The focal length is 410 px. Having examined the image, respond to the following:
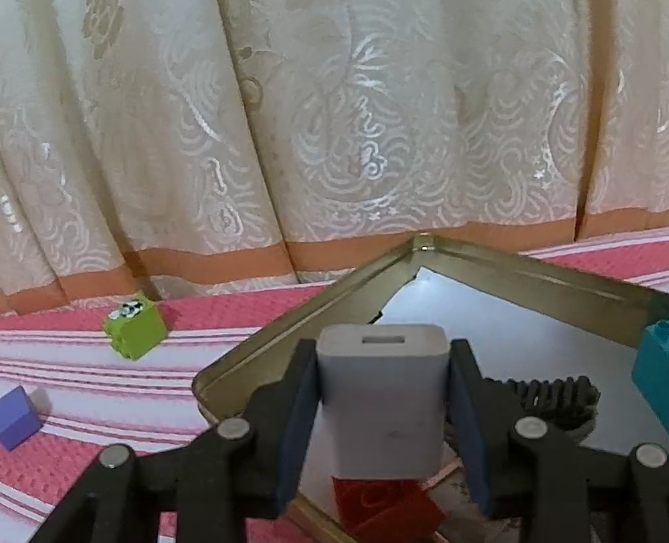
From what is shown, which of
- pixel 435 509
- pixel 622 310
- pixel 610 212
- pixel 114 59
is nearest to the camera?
pixel 435 509

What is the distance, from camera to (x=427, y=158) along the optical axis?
30.3 centimetres

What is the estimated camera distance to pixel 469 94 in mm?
301

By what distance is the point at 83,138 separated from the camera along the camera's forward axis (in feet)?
1.018

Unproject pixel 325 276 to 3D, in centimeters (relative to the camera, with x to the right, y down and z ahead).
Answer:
(-0.8, 0.4, 36.2)

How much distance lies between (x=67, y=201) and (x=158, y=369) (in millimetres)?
168

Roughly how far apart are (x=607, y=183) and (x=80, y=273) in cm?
50.6

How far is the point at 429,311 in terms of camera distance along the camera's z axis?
0.914ft

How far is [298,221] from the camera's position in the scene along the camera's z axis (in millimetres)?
340

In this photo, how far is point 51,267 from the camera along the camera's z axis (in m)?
0.342

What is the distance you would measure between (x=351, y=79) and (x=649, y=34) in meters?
0.264

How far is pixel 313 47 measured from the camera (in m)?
0.265

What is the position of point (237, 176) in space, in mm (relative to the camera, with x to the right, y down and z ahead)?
(-76, -72, 305)

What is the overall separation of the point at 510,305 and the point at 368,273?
0.102 metres

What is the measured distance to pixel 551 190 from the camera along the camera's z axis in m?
0.323

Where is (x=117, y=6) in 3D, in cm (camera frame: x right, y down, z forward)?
(-17.5, -19.7, 23.4)

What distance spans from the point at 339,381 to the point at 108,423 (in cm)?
20.7

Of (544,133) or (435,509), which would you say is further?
(544,133)

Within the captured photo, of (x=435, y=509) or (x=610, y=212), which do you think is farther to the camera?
(x=610, y=212)

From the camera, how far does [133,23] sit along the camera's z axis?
0.238 metres

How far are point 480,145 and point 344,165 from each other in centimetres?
11.9

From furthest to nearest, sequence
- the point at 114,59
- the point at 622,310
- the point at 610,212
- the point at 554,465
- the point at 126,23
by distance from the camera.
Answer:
the point at 610,212
the point at 114,59
the point at 126,23
the point at 622,310
the point at 554,465

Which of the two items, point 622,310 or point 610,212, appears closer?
point 622,310
